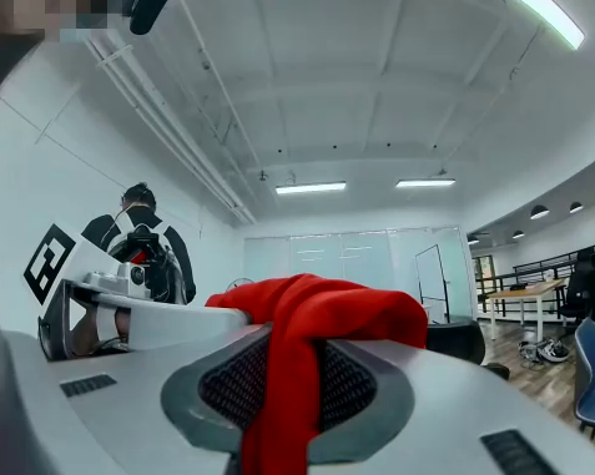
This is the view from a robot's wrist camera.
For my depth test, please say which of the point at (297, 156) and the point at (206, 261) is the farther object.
the point at (297, 156)
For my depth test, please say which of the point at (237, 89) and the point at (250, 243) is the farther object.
the point at (250, 243)
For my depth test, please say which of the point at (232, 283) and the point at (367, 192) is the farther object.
the point at (367, 192)
